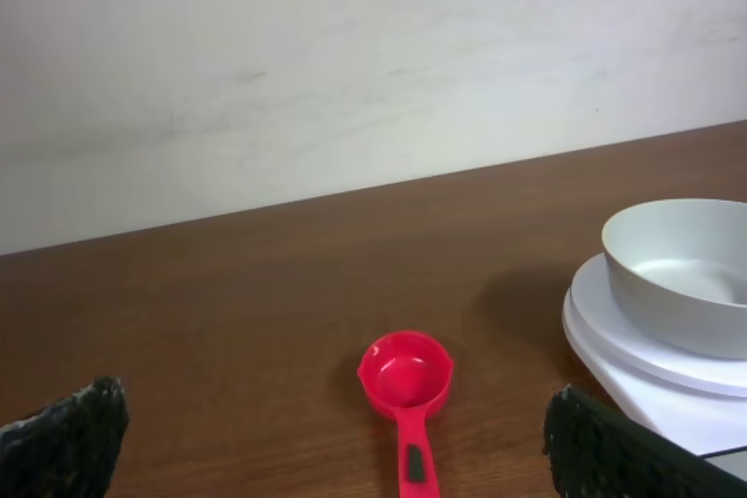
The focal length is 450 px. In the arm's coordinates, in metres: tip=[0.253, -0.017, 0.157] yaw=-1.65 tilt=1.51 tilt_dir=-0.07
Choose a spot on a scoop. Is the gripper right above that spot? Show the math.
Scoop: at (408, 381)
Spot straight below the gripper: below the image
Gap right in the image ~ 0.018 m
Gap up in the image ~ 0.152 m
Image right, in the arm's axes = (cos(yaw), sin(yaw)) = (cos(-1.65), sin(-1.65)) = (-0.079, -0.997)
Image up, in the arm's axes = (-sin(yaw), cos(yaw)) = (0.997, -0.079)
Move = gap right * image right + gap up * image up = 0.018 * (-0.079, -0.997) + 0.152 * (0.997, -0.079) = (0.150, -0.030) m
New position = tip + move = (0.253, -0.017) + (0.150, -0.030) = (0.403, -0.047) m
Distance to move = sqrt(0.150**2 + (-0.030)**2) = 0.153 m
Lined up (within 0.02 m)? 0.153 >= 0.02, so no
